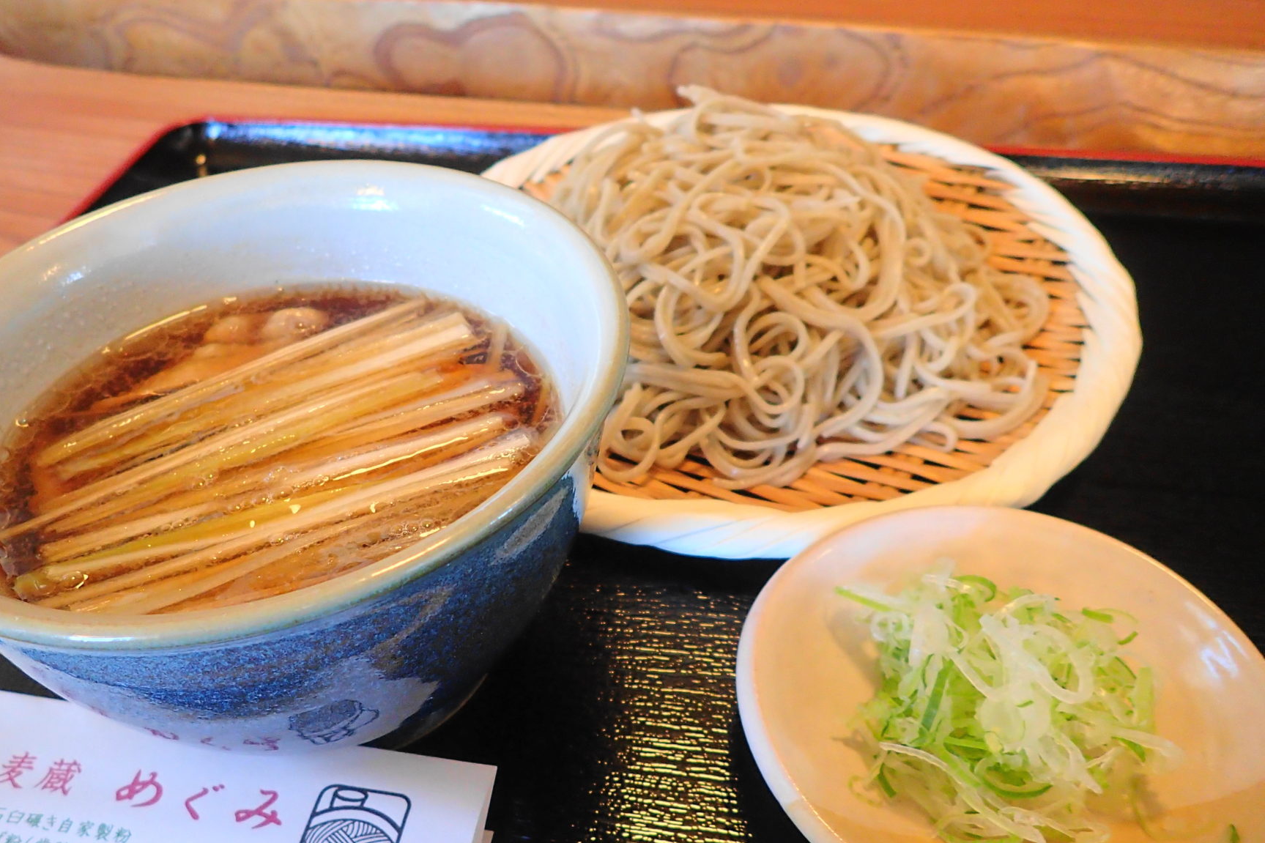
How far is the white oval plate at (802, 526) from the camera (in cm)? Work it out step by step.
Endpoints: (485, 172), (1139, 353)
Actual size ≈ 16.9 cm
Size in pixels = √((1139 − 485)² + (353 − 172)²) = 679 px
Focal length ≈ 1060 px
Depth = focal length × actual size ÷ size in pixels = 1060 × 16.9 ÷ 679 = 26.4 cm
